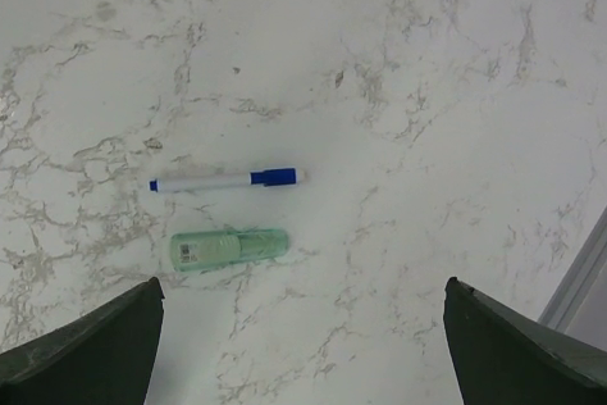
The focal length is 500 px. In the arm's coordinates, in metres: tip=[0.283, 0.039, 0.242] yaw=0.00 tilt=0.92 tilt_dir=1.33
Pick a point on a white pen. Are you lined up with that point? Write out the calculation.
White pen: pixel (274, 176)
Where the gripper would land if lowered vertically: (212, 259)
Gap right in the picture ≈ 0.045 m
Gap up in the picture ≈ 0.060 m
Picture right, in the arm's axes = (cos(yaw), sin(yaw)) = (cos(0.00), sin(0.00)) = (1.000, 0.000)
Picture up, in the arm's axes = (-sin(yaw), cos(yaw)) = (0.000, 1.000)
Move = gap right · picture right + gap up · picture up = 0.045 · (1.000, 0.000) + 0.060 · (0.000, 1.000) = (0.045, 0.060) m
Target = tip + move = (0.283, 0.039) + (0.045, 0.060) = (0.328, 0.099) m
Distance to move = √(0.045² + 0.060²) = 0.075 m
Lined up (within 0.02 m)? 0.075 ≥ 0.02, so no
